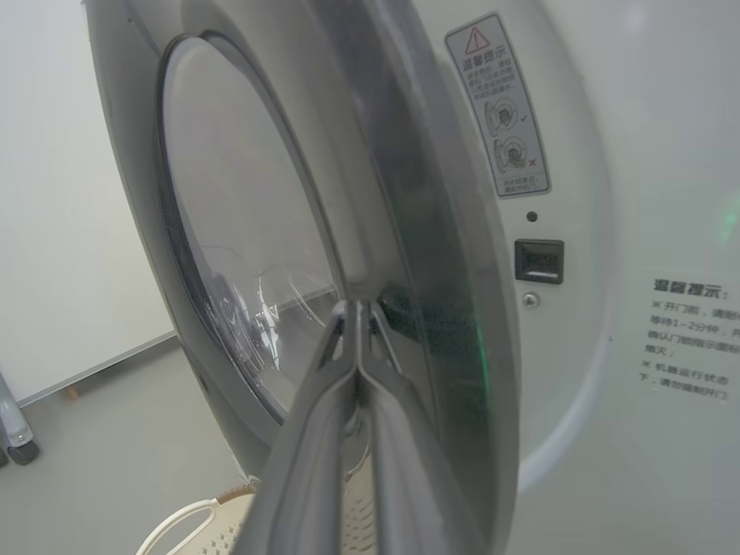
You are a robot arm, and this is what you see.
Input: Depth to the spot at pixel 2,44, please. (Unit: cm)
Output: Somewhere near 75.0 centimeters.
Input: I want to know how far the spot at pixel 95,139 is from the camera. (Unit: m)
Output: I'd say 0.911 meters.
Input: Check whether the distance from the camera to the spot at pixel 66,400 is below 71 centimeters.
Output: nope
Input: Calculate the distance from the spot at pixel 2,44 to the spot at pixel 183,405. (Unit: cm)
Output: About 89.4 centimeters.
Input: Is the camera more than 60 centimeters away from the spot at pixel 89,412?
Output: yep
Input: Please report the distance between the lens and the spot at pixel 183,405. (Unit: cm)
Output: It's 88.2 centimeters away.
